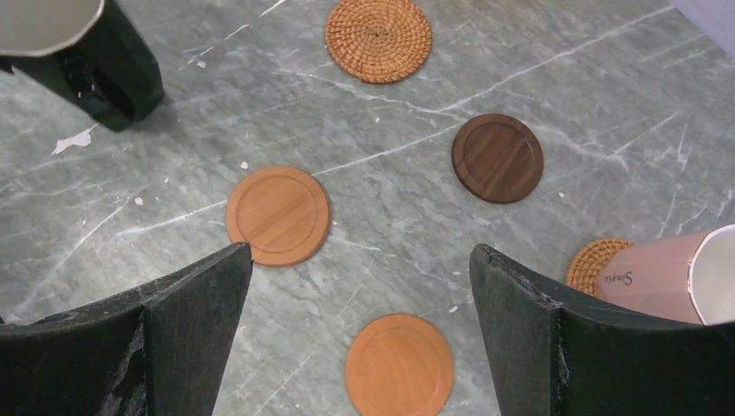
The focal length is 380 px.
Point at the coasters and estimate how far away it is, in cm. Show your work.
Location: (497, 158)
Endpoints: (463, 124), (531, 191)
Apparent size = √((531 - 463)² + (191 - 124)²) = 95 px
Actual size ≈ 9.0 cm
Distance from the camera = focal length · actual size / apparent size = 380 · 9.0 / 95 = 36.0 cm
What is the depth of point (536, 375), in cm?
8.8
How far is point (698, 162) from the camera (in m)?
0.381
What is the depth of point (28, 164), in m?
0.325
